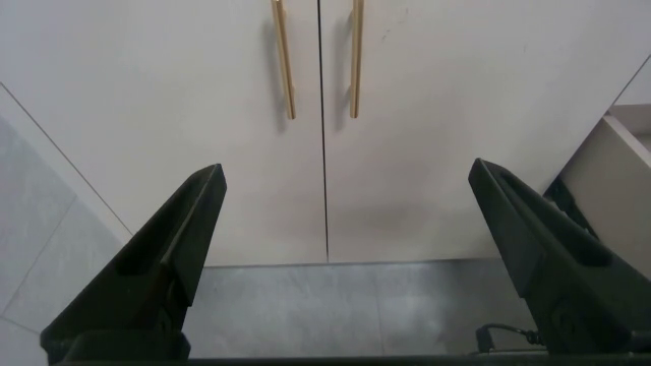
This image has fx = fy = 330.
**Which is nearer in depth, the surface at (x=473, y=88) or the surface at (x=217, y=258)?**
surface at (x=473, y=88)

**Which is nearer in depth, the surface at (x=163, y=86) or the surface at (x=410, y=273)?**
surface at (x=163, y=86)

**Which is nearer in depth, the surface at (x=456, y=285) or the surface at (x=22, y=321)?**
surface at (x=22, y=321)

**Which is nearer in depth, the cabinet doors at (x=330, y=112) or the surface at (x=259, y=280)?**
cabinet doors at (x=330, y=112)

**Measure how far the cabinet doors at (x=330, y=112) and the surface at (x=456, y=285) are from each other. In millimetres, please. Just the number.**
610

